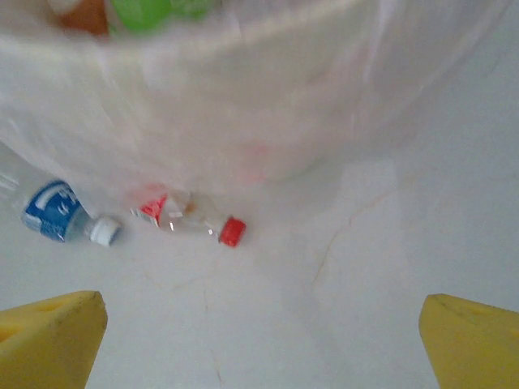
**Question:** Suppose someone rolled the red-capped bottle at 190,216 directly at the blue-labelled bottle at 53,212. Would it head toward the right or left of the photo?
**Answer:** Left.

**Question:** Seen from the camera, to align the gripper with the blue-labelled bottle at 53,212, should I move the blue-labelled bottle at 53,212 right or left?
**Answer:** Right.

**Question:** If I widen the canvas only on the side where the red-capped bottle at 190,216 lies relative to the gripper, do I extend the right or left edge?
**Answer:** Left.

